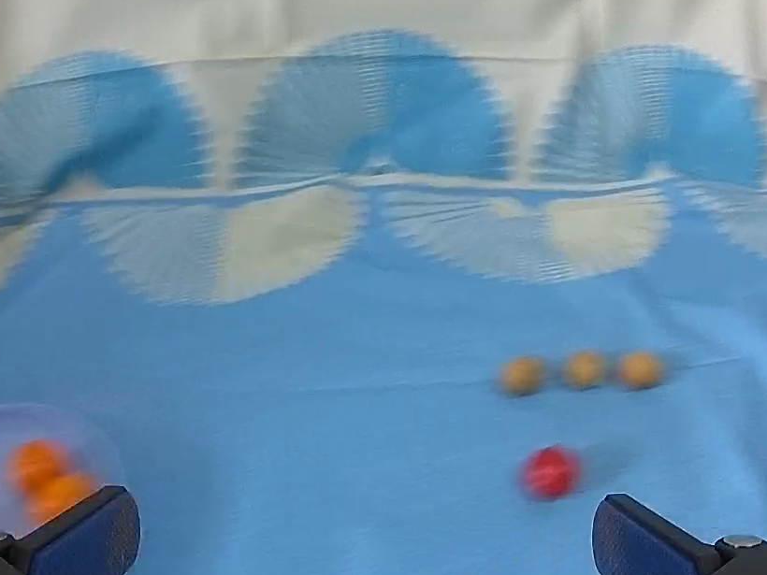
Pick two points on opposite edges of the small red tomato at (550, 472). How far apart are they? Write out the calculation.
Actual size ≈ 3.2 cm
Edge pixels: (522, 472), (579, 472)
Apparent size = 579 - 522 = 57 px
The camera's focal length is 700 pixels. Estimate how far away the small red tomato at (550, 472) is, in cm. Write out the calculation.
Depth = focal length · actual size / apparent size = 700 · 3.2 / 57 = 39.3 cm
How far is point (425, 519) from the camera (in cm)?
37.6
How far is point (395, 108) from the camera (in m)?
0.65
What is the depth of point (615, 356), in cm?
47.2
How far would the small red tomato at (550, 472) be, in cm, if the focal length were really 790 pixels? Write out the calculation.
Depth = focal length · actual size / apparent size = 790 · 3.2 / 57 = 44.4 cm
